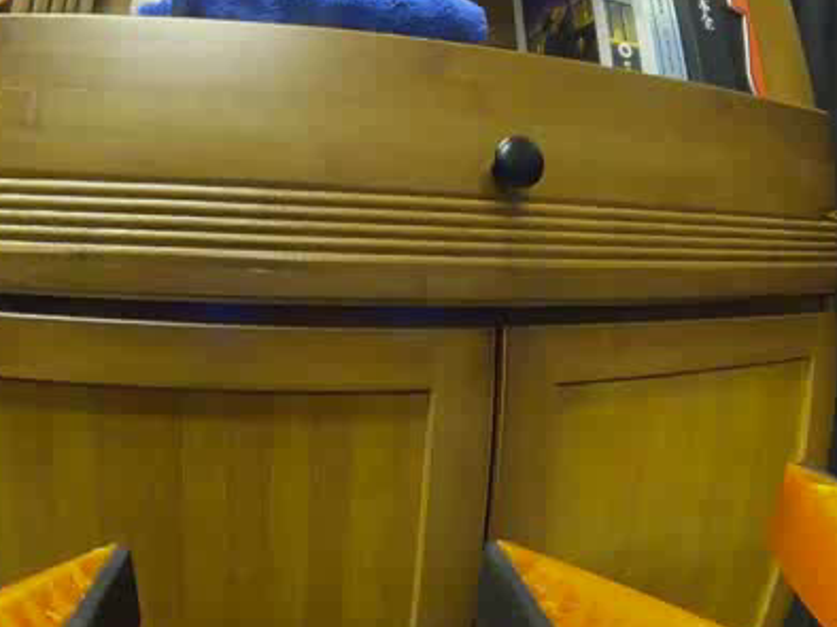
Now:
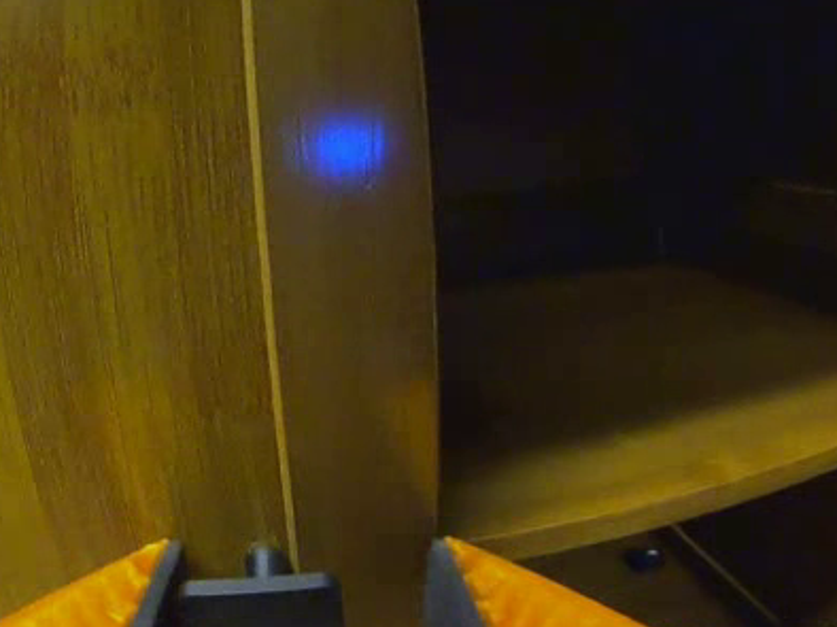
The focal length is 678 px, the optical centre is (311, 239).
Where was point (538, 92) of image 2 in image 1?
hidden
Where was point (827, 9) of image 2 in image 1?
hidden
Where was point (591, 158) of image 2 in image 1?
hidden
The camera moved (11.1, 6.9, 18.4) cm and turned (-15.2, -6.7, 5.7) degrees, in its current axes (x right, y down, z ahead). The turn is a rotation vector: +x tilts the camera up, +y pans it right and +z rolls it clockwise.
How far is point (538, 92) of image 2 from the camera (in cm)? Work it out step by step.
Same point in image 1: hidden, so can't triangulate
Estimated depth ≈ 42.6 cm
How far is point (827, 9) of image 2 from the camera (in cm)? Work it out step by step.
Same point in image 1: hidden, so can't triangulate
Estimated depth ≈ 25.3 cm
